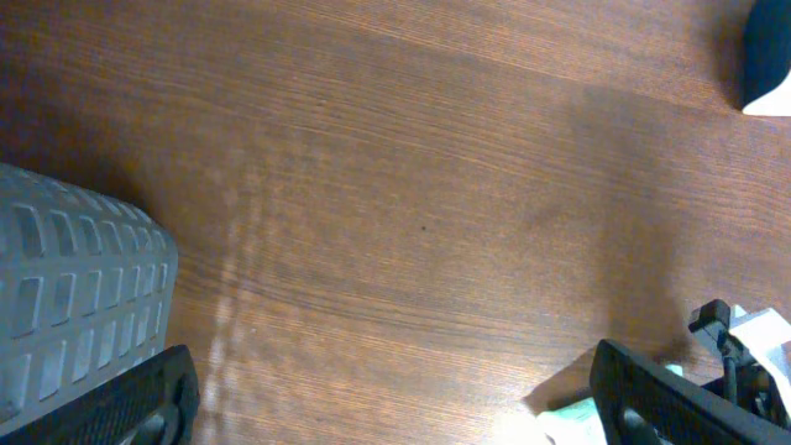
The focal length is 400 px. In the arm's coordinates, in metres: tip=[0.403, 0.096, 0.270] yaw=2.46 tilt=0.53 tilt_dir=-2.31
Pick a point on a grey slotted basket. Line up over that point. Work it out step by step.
Grey slotted basket: pixel (89, 257)
Where the gripper would land: (384, 281)
Offset right in the image: about -0.168 m
Offset up in the image: about 0.021 m
Image right, in the arm's axes = (cos(yaw), sin(yaw)) = (cos(2.46), sin(2.46)) = (-0.777, 0.630)
Image up, in the arm's axes = (-sin(yaw), cos(yaw)) = (-0.630, -0.777)
Move = offset right * image right + offset up * image up = -0.168 * (-0.777, 0.630) + 0.021 * (-0.630, -0.777) = (0.117, -0.122) m
Goal = tip + move = (0.403, 0.096) + (0.117, -0.122) = (0.520, -0.026) m
Distance to move = sqrt(0.117^2 + (-0.122)^2) = 0.169 m
Lined up already (within 0.02 m)? 0.169 >= 0.02, so no
